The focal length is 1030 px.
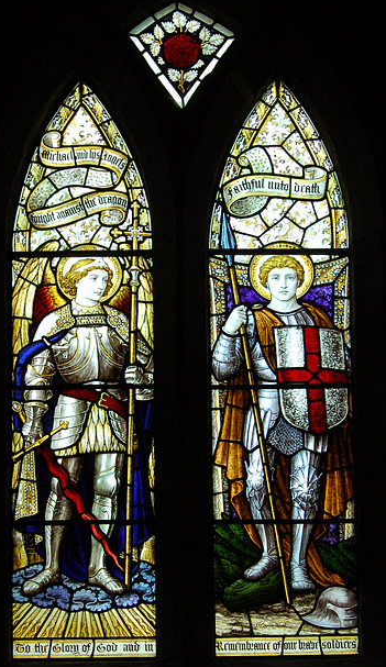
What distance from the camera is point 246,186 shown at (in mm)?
5917

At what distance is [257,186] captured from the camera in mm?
5925

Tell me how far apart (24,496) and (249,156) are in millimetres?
2294

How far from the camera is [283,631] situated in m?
5.47

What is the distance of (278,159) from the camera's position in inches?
235

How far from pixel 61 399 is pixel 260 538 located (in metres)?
1.33

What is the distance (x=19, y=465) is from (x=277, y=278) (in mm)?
1767

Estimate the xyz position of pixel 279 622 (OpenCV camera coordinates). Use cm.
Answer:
(46, 154, 549)

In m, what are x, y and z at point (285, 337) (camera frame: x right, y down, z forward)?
(0.51, 0.02, 5.76)

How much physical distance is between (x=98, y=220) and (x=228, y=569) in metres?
2.07

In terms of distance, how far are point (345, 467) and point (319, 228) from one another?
1.36 m

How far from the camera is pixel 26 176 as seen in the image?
19.5 ft

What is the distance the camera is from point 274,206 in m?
5.91

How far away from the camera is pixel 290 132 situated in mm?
5987

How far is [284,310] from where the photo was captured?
579cm

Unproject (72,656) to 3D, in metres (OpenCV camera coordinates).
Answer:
(-0.64, 1.70, 5.44)

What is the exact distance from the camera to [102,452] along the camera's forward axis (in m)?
5.65

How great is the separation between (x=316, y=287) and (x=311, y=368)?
18.4 inches
